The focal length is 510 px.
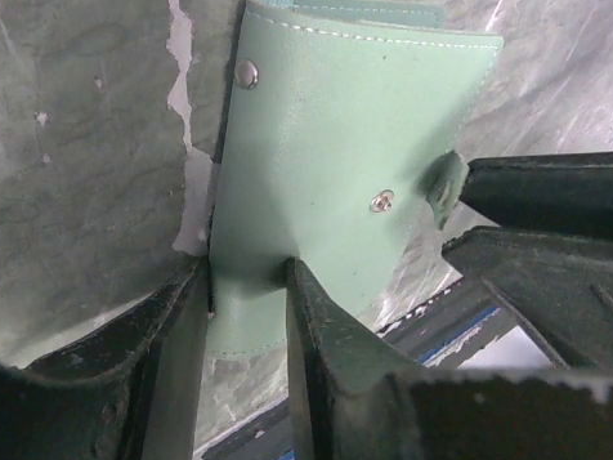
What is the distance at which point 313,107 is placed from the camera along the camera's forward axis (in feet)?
0.379

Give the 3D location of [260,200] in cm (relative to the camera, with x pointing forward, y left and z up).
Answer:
(12.8, 1.2, 0.8)

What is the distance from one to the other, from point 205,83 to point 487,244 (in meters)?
0.082

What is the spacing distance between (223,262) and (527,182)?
0.095m

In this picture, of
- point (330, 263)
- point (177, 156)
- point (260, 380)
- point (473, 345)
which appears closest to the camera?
point (177, 156)

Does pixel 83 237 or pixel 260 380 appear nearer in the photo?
pixel 83 237

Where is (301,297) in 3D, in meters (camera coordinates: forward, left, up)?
(0.118, 0.001, -0.015)

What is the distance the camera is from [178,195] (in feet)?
0.428

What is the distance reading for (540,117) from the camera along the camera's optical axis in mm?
249

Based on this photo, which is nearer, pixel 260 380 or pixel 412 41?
pixel 412 41

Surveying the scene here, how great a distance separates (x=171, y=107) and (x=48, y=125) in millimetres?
28

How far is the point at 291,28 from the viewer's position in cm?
10.3

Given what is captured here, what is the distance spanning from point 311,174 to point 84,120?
2.17 inches

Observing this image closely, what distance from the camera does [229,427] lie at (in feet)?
0.728

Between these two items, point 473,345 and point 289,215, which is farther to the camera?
point 473,345

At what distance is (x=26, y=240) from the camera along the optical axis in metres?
0.109

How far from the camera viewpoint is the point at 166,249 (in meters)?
0.138

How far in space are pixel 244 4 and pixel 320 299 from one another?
69 mm

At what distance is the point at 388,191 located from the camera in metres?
0.150

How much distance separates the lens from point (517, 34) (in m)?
0.193

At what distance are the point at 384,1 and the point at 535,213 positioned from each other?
81 mm

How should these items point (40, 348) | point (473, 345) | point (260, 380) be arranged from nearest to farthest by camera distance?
point (40, 348) → point (260, 380) → point (473, 345)

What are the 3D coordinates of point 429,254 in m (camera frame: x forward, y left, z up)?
(0.254, -0.060, -0.012)
